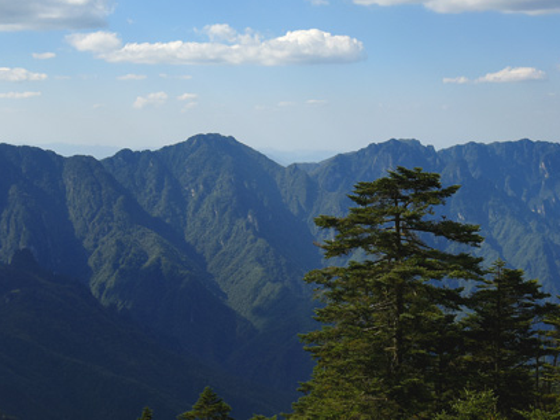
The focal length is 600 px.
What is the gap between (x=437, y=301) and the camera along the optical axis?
81.6ft

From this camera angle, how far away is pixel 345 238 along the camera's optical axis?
2777cm

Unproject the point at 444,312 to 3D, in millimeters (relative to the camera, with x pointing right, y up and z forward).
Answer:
(7214, -4542, 27119)

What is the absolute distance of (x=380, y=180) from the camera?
2542 cm

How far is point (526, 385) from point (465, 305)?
226 inches

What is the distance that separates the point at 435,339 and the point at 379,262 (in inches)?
199

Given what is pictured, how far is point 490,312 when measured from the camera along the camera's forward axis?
30664 mm

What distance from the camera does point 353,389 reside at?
26.5 meters

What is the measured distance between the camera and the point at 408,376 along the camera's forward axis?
25.9m

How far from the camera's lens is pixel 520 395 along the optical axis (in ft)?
97.5

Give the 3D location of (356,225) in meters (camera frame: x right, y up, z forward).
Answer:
(3.34, -0.72, 26.96)

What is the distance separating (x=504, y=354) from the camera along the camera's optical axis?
2996cm

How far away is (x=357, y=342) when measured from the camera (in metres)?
26.6

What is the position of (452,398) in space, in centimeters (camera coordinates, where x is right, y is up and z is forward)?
(729, -805, 2625)
